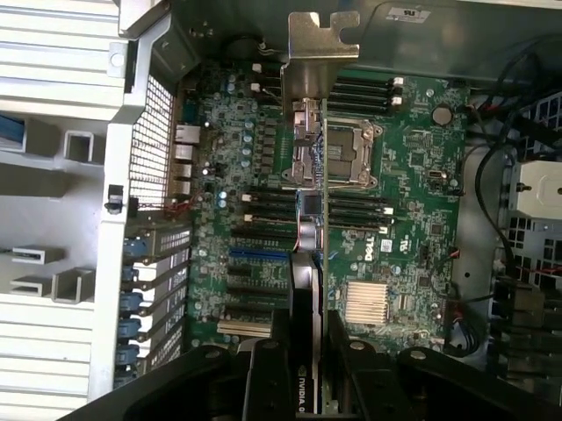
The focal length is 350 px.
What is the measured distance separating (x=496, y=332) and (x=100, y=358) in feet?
1.105

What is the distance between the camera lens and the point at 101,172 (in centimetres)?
38.9

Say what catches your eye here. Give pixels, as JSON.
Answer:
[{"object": "gpu", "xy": [322, 220]}]

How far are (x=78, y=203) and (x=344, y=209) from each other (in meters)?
0.297

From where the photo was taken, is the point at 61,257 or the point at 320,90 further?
the point at 61,257

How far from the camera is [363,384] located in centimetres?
8.9

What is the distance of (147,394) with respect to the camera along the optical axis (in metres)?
0.085

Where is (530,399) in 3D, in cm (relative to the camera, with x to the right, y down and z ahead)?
(6.0, 4.5, 8.3)

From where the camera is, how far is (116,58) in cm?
23.8

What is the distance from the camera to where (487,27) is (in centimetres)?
26.7

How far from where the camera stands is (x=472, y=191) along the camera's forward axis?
0.377 meters

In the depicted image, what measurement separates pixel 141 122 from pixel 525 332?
36.0cm

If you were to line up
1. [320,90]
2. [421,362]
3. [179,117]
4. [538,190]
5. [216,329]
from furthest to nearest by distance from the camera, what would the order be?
[216,329] → [179,117] → [538,190] → [320,90] → [421,362]

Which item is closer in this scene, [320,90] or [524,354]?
[320,90]

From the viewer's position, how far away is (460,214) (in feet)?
1.244

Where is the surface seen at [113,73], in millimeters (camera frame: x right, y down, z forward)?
(-116, -98, 238)

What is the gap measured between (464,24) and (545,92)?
14.1 centimetres

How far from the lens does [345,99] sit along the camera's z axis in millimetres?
368
